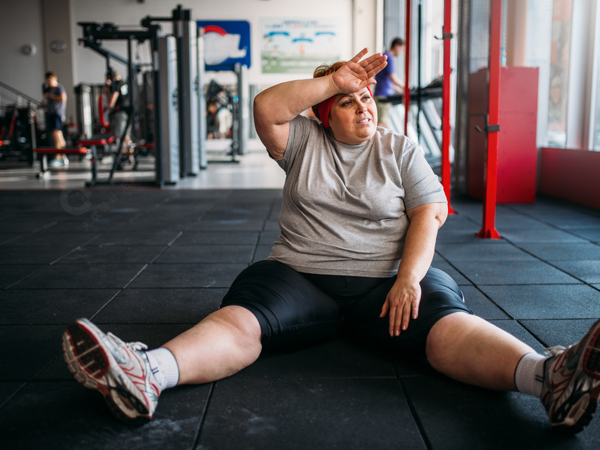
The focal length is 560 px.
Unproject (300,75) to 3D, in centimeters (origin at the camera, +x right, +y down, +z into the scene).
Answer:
(1, -347, 1300)

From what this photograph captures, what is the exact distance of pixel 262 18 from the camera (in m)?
12.8

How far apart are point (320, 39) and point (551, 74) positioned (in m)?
8.50

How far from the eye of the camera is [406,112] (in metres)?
4.46

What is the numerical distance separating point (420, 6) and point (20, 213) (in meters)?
3.48

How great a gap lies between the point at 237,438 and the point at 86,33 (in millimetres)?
5931

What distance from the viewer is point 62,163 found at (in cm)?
971

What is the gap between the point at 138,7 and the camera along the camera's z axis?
1296 cm

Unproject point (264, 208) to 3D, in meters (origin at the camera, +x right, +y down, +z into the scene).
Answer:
(-0.29, -0.13, 4.64)

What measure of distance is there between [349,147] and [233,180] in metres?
5.35

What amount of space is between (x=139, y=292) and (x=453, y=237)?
1964 mm

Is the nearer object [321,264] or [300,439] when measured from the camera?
[300,439]

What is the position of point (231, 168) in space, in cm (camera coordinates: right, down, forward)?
(-107, -89, 876)

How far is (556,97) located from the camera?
16.8 feet

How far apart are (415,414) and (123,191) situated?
5088 mm

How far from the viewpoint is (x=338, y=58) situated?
13.2m

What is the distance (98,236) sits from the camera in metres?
3.49

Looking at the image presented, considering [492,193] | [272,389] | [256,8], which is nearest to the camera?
[272,389]

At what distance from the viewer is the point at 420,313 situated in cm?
140

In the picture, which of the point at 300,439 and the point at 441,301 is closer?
the point at 300,439

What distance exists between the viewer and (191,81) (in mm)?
7134

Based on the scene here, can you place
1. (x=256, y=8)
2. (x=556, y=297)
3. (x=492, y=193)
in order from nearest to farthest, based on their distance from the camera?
1. (x=556, y=297)
2. (x=492, y=193)
3. (x=256, y=8)

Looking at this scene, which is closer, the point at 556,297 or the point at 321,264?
the point at 321,264
